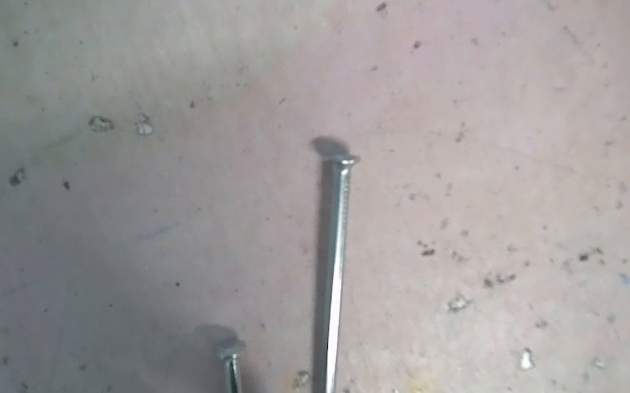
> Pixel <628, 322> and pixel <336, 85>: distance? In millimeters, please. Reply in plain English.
Straight-line distance, pixel <628, 322> to pixel <336, 85>: 86 millimeters.
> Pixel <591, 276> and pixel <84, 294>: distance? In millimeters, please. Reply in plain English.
Straight-line distance, pixel <591, 276> to pixel <84, 294>: 115 millimeters.
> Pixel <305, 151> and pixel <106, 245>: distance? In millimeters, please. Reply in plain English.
Straight-line distance, pixel <305, 151> to pixel <106, 245>: 48 millimeters.
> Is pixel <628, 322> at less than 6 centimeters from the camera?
no
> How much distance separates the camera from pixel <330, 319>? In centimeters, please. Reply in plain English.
The camera is separated from pixel <330, 319> by 10.2 centimeters.
